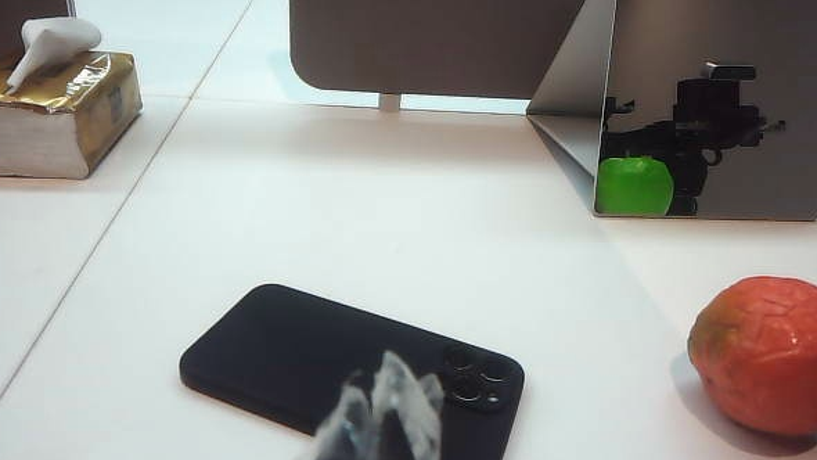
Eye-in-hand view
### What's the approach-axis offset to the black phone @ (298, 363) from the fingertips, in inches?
About 6.5 inches.

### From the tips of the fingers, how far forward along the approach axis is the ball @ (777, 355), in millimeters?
About 144 millimeters.

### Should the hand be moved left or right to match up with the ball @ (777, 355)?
Right.

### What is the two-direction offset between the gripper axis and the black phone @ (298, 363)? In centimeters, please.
5.9 centimeters to the left, then 15.3 centimeters down.

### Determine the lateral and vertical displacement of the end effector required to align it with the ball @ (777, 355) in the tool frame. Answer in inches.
6.3 inches to the right, then 4.9 inches down.

